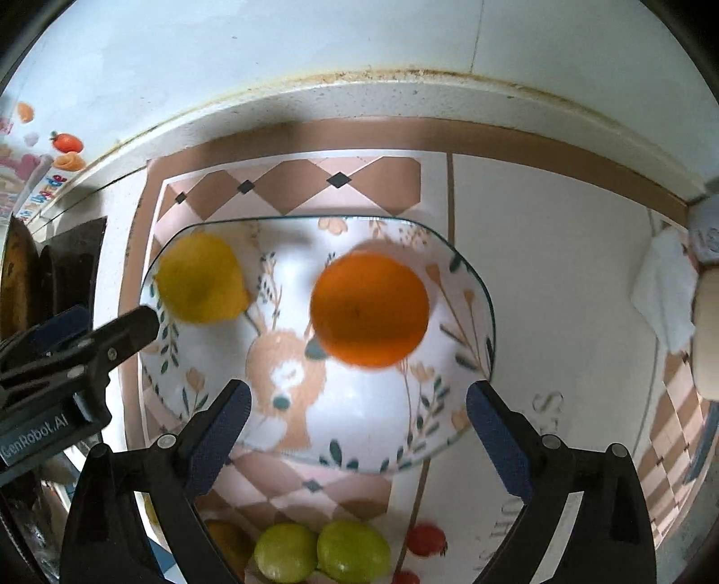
Prompt: What distance is the surface at (234,321) from the camera at?
A: 2.9 in B: 4.7 in C: 12.7 in D: 7.8 in
Response: D

Prompt: Is the surface at (313,129) farther from the camera than the surface at (324,345), or is it the other way around?
A: the surface at (324,345) B: the surface at (313,129)
Response: B

Prompt: Is the surface at (487,324) nearer the camera than the surface at (316,272), or is it the reverse?
A: the surface at (316,272) B: the surface at (487,324)
Response: B

Prompt: Depth of the surface at (406,452) from the viewer?
A: 6.1 in B: 3.0 in
Response: A

Prompt: Kindly provide the distance between the surface at (406,452) and the surface at (313,129).
A: 10.1 in B: 6.7 in
Response: A

Prompt: The surface at (536,396) is how far from the camera?
A: 13.4 in B: 9.3 in C: 4.5 in D: 6.5 in
Response: D

Prompt: What distance separates the surface at (487,324) from the surface at (324,345)?
A: 1.3 in B: 2.2 in C: 3.7 in
Response: C

